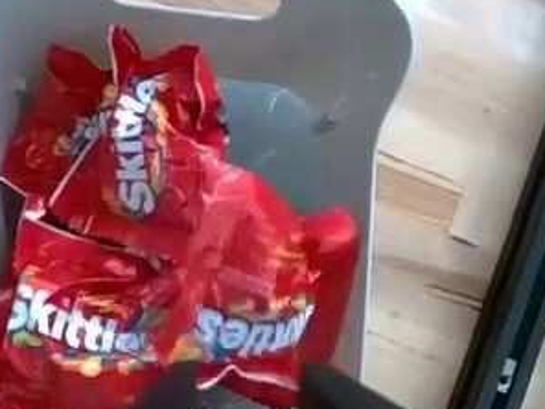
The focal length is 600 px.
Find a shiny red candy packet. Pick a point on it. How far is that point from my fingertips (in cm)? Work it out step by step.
Where the fingertips would meet: at (257, 383), depth ~ 10.9 cm
Shiny red candy packet: at (133, 192), depth ~ 19.3 cm
Ahead = object depth - fingertip depth = 19.3 - 10.9 = 8.4 cm
Right of the fingertips ~ -3.2 cm
Down from the fingertips ~ -4.7 cm
Straight-line distance = sqrt(ahead**2 + right**2 + down**2) = sqrt(8.4**2 + (-3.2)**2 + (-4.7)**2) = 10.1 cm
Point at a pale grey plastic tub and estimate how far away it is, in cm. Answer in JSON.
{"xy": [312, 63], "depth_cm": 21.8}
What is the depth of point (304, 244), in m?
0.20
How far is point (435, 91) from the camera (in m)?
0.27
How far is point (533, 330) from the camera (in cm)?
25.3
